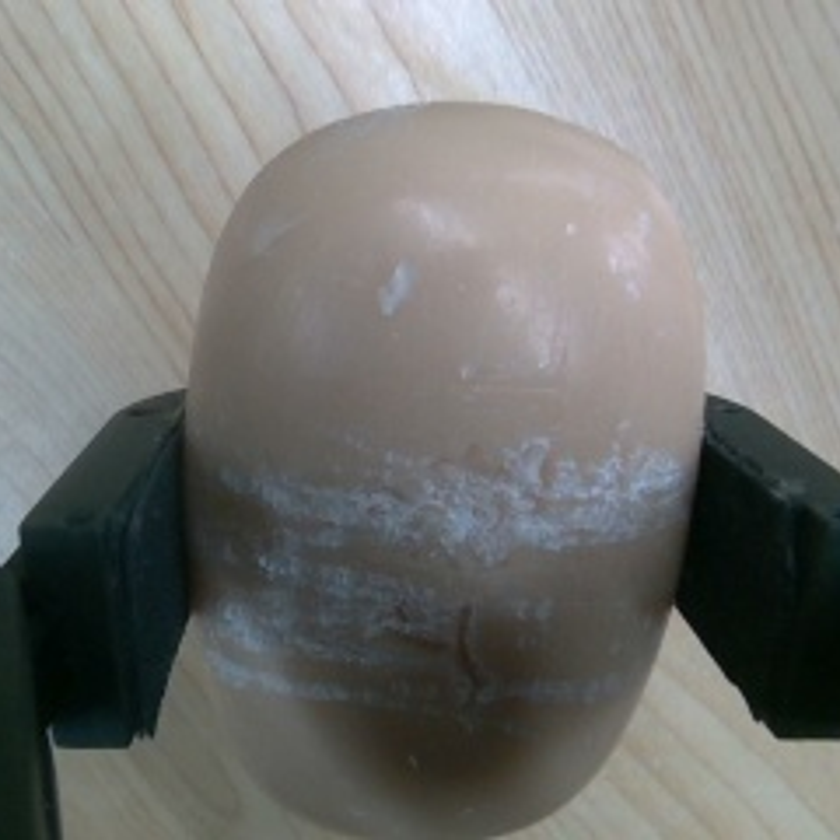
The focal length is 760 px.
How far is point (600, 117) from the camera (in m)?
0.14
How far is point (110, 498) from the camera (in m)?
0.07
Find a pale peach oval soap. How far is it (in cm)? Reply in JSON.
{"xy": [449, 369], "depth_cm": 6.8}
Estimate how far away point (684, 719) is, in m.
0.18
